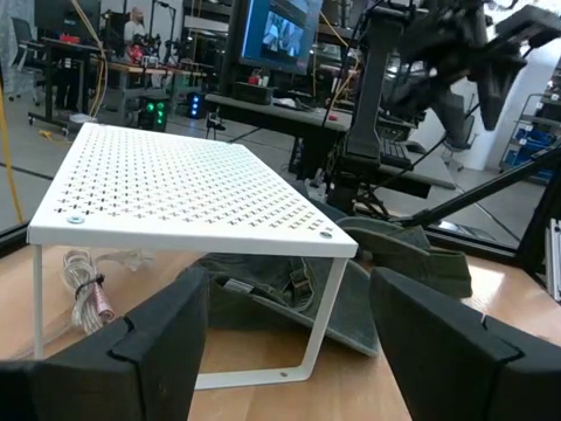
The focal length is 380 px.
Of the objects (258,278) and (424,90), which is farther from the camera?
(424,90)

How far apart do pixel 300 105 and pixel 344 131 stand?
0.878 feet

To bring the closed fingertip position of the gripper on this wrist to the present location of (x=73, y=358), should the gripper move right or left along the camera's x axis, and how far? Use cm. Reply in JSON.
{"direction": "left", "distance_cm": 3.4}

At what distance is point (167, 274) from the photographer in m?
0.434

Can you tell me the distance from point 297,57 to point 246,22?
49.0 cm

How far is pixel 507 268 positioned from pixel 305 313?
55.7 centimetres

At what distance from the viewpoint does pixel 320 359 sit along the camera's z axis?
1.200ft

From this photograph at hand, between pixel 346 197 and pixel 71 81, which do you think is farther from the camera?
pixel 71 81

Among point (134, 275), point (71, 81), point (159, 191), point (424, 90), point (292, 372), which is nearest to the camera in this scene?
point (159, 191)

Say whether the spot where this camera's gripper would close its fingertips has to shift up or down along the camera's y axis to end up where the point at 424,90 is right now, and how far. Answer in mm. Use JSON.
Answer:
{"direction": "up", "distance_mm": 170}

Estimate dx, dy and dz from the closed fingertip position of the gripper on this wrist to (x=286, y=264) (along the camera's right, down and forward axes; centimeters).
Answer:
(0.4, 4.1, 31.9)

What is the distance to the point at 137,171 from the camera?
323 mm

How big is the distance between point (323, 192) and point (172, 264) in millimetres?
463

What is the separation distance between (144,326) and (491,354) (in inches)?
2.32

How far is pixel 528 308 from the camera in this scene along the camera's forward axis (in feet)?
1.955

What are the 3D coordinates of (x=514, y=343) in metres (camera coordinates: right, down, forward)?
(0.039, 0.022, 0.066)

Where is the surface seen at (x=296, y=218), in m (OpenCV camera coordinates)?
(0.012, 0.006, 0.307)

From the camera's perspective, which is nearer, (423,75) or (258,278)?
(258,278)

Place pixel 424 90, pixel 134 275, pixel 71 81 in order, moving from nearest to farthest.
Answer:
1. pixel 134 275
2. pixel 424 90
3. pixel 71 81

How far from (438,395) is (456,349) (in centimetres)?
1.3

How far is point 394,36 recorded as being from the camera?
0.692 metres

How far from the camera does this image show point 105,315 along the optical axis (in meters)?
0.319

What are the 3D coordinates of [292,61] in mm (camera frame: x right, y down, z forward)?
(46, -596, 1524)

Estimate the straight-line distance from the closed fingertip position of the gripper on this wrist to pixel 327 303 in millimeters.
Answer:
209

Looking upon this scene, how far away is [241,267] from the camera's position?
0.410m

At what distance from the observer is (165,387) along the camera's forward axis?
6.9cm

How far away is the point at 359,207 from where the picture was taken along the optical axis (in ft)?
2.613
